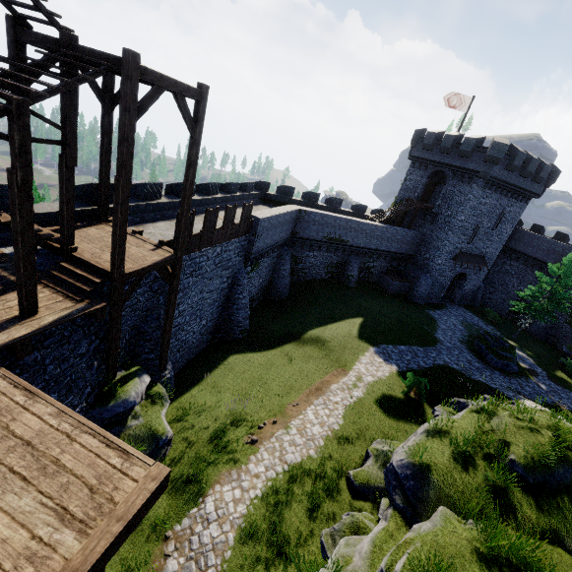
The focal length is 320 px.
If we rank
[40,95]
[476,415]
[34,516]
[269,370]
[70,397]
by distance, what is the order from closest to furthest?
[34,516] → [40,95] → [70,397] → [476,415] → [269,370]

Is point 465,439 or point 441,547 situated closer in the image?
point 441,547

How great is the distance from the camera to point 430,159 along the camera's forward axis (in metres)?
35.0

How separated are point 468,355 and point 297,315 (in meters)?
14.4

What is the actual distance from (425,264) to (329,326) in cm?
1672

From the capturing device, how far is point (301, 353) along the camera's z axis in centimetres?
2235

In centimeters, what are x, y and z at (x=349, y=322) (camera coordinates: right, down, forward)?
(539, 309, 2632)

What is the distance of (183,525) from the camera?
1027 cm

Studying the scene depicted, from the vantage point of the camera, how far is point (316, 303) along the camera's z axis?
1145 inches

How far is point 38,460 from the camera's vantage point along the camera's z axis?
5.28 meters

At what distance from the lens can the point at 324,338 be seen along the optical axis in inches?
939

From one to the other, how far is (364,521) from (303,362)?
11.9 m

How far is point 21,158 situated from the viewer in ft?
22.0

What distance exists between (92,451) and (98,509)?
42.6 inches

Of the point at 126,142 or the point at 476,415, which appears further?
the point at 476,415

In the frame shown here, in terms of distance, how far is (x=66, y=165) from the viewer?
9.31 m

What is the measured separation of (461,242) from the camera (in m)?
33.9

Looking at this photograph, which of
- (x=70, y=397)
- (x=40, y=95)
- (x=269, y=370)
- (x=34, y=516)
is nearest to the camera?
(x=34, y=516)

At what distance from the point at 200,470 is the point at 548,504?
11200mm

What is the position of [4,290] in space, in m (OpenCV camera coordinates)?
(-7.89, 0.15, 8.95)

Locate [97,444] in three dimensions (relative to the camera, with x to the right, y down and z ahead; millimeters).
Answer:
(-3437, 2908, 5773)

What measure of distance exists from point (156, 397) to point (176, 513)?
485cm

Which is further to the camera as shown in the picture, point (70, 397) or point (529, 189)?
point (529, 189)
